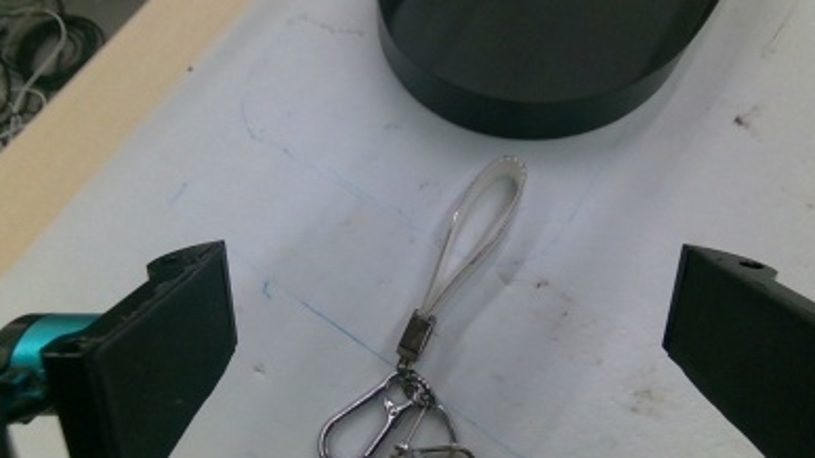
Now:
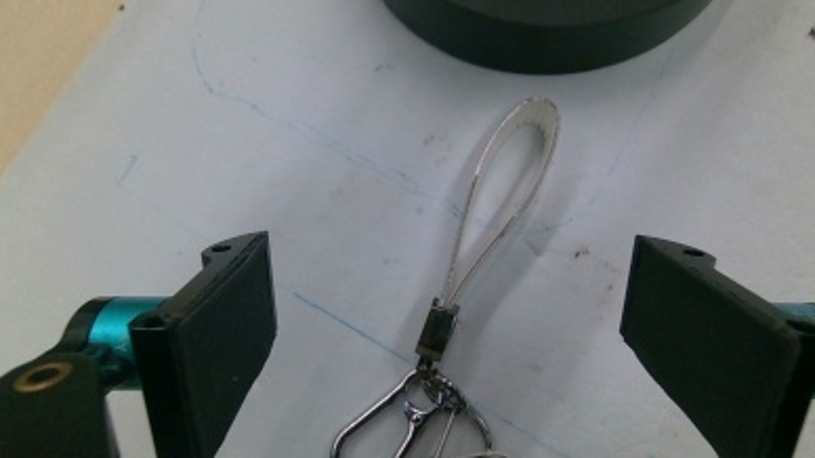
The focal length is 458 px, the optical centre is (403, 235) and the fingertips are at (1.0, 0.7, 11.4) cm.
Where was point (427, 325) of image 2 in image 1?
[407, 330]
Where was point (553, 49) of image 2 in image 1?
[524, 119]
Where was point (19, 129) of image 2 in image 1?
[94, 158]
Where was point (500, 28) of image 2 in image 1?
[482, 101]
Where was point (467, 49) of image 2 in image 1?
[458, 116]
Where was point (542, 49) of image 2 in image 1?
[516, 118]
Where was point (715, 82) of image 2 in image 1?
[659, 154]
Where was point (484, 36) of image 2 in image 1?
[470, 106]
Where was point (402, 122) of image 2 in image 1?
[402, 170]
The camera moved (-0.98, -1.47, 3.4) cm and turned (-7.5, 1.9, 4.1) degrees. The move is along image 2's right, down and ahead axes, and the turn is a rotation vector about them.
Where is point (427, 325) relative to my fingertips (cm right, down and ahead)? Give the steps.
Same point in image 1: (407, 330)
Lens distortion: small
Corrected for the turn = (407, 330) rotated by (7.5, -1.9, -4.1) degrees = (396, 269)
Disparity in y = 269 − 325 = -56 px
Pixels from centre = 269 − 235 = 34 px
Depth = (focal length × move down − pixels from centre × move ahead) / disparity = (458 × (-1.47) − 34 × 3.4) / (-56) = (-673.26 − 115.6) / (-56) = -788.86 / (-56) = 14.1 cm
Right of the camera = (x − centre x) × depth / focal length = (427 − 403) × 14.1 / 458 = 0.7 cm
Down from the camera = (y − centre y) × depth / focal length = (325 − 235) × 14.1 / 458 = 2.8 cm
From the fingertips = (right, down, depth) − fingertips = (0.7, 2.8, 14.1) − (1.0, 0.7, 11.4) = (-0.3, 2.1, 2.7) cm
If I closed now, would that point be between the fingertips? no
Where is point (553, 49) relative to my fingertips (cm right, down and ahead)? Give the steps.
Same point in image 1: (524, 119)
Lens distortion: small
Corrected for the turn = (524, 119) rotated by (7.5, -1.9, -4.1) degrees = (502, 46)
Disparity in x = 502 − 553 = -51 px
Pixels from centre = 502 − 403 = 99 px
Depth = (focal length × move right − pixels from centre × move ahead) / disparity = (458 × (-0.98) − 99 × 3.4) / (-51) = (-448.84 − 336.6) / (-51) = -785.44 / (-51) = 15.4 cm
Right of the camera = (x − centre x) × depth / focal length = (553 − 403) × 15.4 / 458 = 5.0 cm
Down from the camera = (y − centre y) × depth / focal length = (49 − 235) × 15.4 / 458 = -6.3 cm
From the fingertips = (right, down, depth) − fingertips = (5.0, -6.3, 15.4) − (1.0, 0.7, 11.4) = (4.0, -7.0, 4.0) cm
If I closed now, would that point be between the fingertips? no
